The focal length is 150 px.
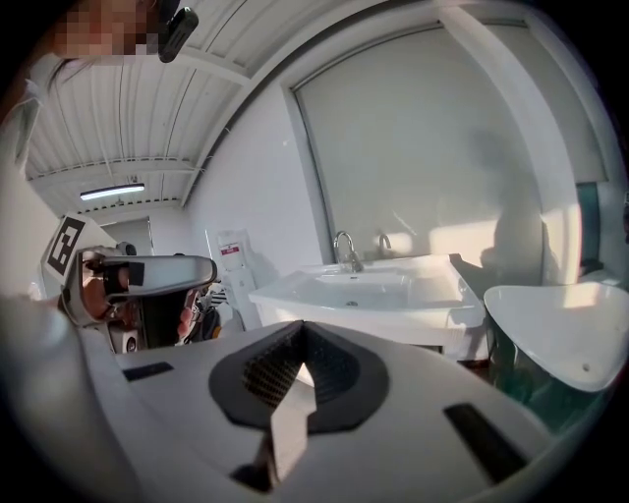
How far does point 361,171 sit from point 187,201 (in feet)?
14.824

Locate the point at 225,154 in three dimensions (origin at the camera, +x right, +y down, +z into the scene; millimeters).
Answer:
(-1159, -1294, 1618)

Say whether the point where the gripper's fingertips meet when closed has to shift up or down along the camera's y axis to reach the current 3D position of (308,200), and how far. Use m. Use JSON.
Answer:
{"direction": "up", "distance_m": 0.410}

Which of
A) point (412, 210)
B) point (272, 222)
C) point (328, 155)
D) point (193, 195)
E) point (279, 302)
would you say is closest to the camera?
point (279, 302)

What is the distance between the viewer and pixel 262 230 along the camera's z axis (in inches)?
54.66

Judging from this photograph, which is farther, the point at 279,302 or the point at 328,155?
the point at 328,155

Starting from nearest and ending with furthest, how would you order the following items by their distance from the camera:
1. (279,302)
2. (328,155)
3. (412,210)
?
(279,302) < (412,210) < (328,155)

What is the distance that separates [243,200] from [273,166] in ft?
1.935

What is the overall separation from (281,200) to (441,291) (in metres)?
1.175

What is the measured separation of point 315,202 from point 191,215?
3.818 metres

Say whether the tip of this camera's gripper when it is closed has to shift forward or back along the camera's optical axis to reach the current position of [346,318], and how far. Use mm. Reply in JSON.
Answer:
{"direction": "forward", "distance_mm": 324}

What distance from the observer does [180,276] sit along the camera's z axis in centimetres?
9.9

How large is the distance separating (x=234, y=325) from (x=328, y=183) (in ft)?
5.066

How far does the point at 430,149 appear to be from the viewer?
629 mm

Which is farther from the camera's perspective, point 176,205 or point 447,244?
point 176,205

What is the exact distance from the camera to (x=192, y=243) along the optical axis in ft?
11.433

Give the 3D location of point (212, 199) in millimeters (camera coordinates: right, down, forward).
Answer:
(-1598, -826, 2063)

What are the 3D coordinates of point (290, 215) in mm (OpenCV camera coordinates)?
(-172, -281, 1147)

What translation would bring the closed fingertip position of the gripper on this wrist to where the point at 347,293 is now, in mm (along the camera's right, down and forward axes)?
(197, 174, 664)

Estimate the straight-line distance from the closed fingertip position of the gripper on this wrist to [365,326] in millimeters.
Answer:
420

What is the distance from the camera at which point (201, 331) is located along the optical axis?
3.389ft

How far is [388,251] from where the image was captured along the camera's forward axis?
91.2cm

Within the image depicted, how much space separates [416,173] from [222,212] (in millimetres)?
2220

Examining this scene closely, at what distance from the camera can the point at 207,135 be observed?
1.548m

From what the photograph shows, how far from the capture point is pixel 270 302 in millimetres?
668

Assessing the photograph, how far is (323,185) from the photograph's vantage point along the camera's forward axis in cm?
108.7

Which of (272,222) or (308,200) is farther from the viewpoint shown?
(272,222)
